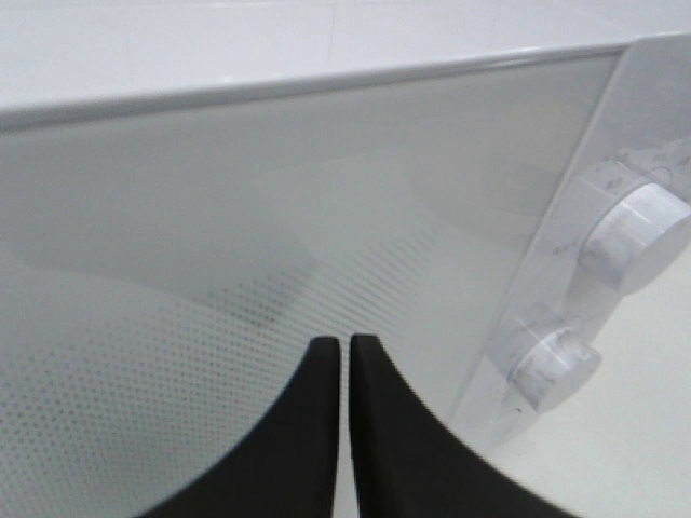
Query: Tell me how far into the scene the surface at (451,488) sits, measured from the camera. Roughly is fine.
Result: 6 centimeters.
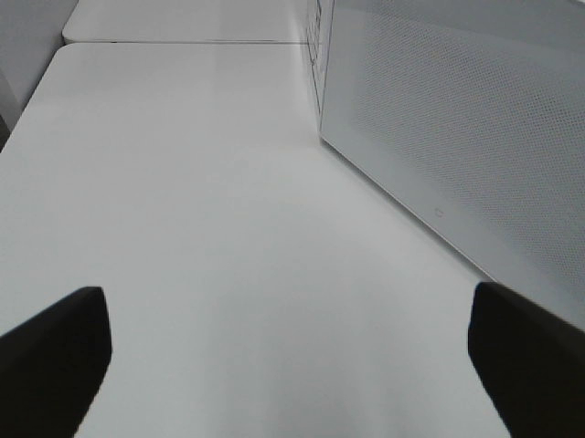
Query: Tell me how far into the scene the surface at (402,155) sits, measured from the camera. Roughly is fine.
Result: 42 centimeters.
